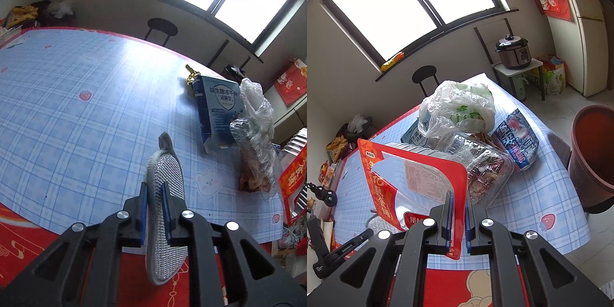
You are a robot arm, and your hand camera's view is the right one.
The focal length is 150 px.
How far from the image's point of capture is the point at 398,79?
118.5 cm

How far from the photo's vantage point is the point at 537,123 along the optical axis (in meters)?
0.263

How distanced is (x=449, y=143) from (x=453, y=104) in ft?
0.279

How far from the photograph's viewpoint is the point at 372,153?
0.441ft

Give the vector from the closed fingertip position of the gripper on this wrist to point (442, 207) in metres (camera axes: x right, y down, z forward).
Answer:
(-0.010, -0.002, -0.033)

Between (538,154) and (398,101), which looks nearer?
(538,154)

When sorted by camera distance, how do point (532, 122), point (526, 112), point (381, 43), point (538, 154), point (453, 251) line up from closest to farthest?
1. point (453, 251)
2. point (538, 154)
3. point (532, 122)
4. point (526, 112)
5. point (381, 43)

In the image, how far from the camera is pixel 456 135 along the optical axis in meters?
0.267

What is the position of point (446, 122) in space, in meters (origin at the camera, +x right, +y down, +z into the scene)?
(-0.026, -0.061, 0.278)

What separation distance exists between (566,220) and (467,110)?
0.268 metres

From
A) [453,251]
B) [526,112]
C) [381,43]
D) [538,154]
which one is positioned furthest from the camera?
[381,43]

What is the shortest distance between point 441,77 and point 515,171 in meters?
1.331

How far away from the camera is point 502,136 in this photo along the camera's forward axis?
11.53 inches

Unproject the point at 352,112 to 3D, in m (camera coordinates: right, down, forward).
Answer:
(-1.206, -0.476, 1.265)

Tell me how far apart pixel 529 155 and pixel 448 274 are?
26.7cm

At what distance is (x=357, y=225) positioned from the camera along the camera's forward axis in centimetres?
39.9

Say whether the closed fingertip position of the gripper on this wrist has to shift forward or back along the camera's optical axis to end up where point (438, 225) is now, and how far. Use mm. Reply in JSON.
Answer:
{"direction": "back", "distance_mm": 49}

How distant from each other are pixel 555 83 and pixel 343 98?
87.89 inches

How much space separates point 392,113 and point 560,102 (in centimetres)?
177.2

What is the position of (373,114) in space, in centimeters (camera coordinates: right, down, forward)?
(-95.7, -44.1, 136.9)

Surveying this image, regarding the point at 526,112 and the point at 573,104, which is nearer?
the point at 526,112

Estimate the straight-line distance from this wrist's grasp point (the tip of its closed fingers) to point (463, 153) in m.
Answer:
0.119

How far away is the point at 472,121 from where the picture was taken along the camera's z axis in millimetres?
283

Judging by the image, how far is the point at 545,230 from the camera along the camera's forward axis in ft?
0.554

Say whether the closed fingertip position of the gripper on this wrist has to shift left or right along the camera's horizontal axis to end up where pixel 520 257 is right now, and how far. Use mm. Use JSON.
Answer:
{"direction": "right", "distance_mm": 35}

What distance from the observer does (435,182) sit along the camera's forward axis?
111 mm
